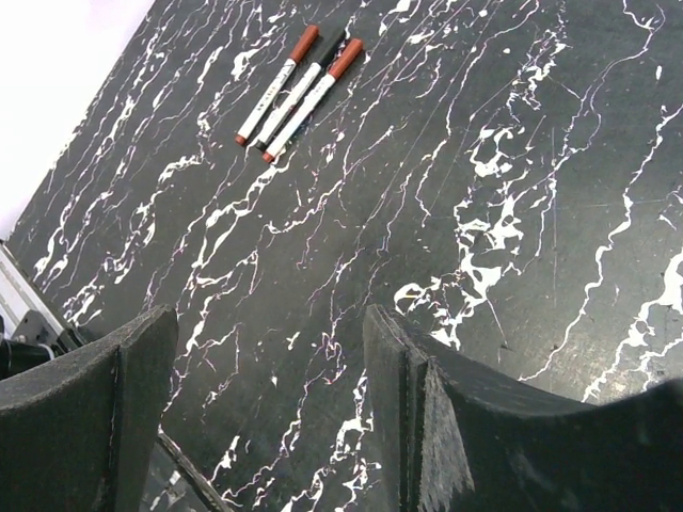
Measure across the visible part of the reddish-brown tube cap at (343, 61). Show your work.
Real size ≈ 4.0 cm
Endpoints: (333, 76), (359, 39)
Size in the image = √((359 - 333)² + (76 - 39)²) = 45 px
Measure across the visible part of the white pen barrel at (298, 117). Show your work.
Real size ≈ 9.3 cm
Endpoints: (270, 154), (330, 76)
Size in the image = √((330 - 270)² + (154 - 76)²) = 98 px
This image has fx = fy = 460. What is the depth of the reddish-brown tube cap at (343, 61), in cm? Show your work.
Distance from the camera = focal length × real size / size in the image = 460 × 4.0 / 45 = 40.9 cm
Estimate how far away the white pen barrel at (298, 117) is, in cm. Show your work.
Distance from the camera = focal length × real size / size in the image = 460 × 9.3 / 98 = 43.7 cm
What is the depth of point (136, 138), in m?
0.580
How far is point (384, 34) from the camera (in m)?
0.428
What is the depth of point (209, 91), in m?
0.536
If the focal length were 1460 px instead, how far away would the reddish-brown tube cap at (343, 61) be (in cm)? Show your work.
Distance from the camera = focal length × real size / size in the image = 1460 × 4.0 / 45 = 129.8 cm
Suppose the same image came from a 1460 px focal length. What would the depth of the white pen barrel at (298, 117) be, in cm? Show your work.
Distance from the camera = focal length × real size / size in the image = 1460 × 9.3 / 98 = 138.6 cm
